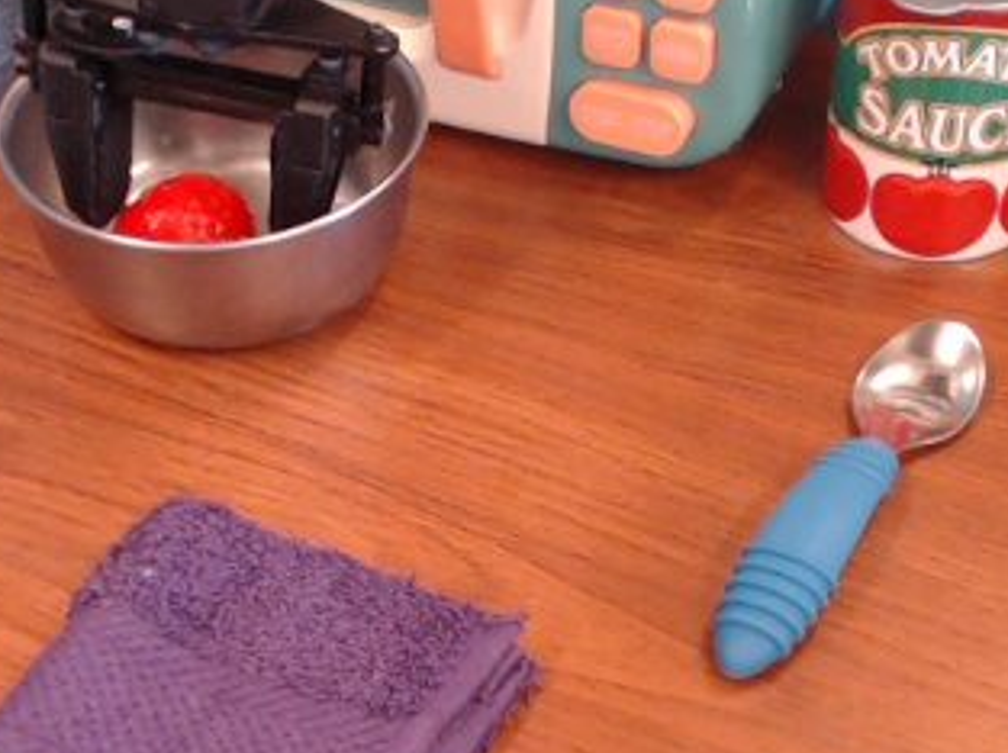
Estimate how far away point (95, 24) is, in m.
0.517
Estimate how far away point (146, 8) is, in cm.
49.8
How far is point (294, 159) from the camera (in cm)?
51.4
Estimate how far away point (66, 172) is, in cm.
53.2
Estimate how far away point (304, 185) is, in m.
0.519
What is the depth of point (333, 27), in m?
0.507
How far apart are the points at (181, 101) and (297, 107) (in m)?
0.036
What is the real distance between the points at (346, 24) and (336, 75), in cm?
1.3
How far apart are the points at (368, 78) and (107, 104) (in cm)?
7.5
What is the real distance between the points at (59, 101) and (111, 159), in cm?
2.8
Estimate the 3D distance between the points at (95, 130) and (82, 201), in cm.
2.2
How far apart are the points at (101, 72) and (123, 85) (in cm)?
0.7
